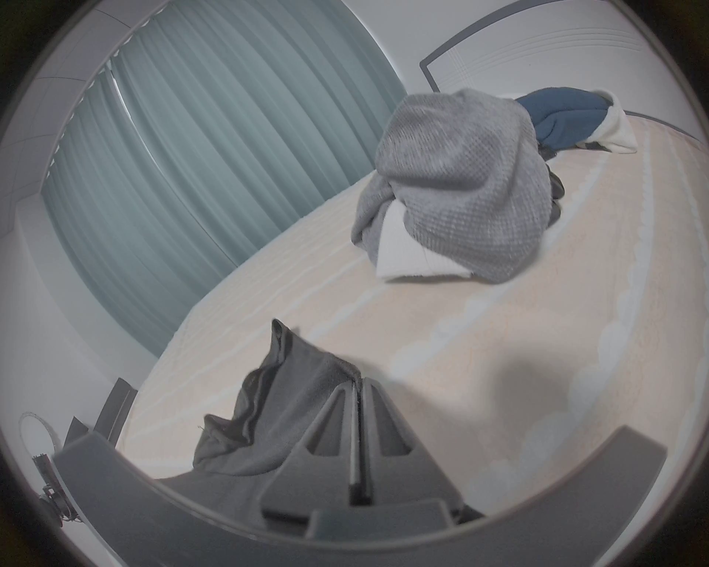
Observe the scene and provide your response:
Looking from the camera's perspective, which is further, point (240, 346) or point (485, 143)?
point (240, 346)

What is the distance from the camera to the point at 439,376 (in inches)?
3.59

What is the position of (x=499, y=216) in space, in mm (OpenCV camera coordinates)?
(80, -36, 85)

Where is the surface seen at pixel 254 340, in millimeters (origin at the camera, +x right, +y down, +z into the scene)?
(-130, 75, 227)

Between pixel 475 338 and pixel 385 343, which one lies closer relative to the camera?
pixel 475 338

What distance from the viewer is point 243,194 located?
1.061 meters

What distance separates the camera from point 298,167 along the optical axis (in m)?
1.073

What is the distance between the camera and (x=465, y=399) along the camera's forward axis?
0.247 feet

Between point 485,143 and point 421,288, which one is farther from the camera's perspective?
point 421,288

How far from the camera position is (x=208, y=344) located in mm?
319

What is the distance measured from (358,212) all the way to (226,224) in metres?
1.265

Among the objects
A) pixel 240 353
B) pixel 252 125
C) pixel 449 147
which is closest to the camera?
pixel 449 147

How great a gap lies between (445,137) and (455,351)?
14.5 cm

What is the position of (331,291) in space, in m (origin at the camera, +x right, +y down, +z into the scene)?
(-0.026, 0.009, 0.216)

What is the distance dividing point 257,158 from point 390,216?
49.71 inches

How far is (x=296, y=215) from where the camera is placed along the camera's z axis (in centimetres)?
120.0

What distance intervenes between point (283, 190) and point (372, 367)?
1277 millimetres

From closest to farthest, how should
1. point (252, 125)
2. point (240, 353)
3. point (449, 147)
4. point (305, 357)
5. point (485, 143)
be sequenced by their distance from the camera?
point (485, 143)
point (449, 147)
point (305, 357)
point (240, 353)
point (252, 125)

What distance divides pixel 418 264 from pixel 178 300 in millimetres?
1911

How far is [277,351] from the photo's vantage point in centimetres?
16.0

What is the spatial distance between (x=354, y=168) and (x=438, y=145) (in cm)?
123.6

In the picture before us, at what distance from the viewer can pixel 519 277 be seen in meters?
0.102

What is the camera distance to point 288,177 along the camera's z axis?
108.4 cm
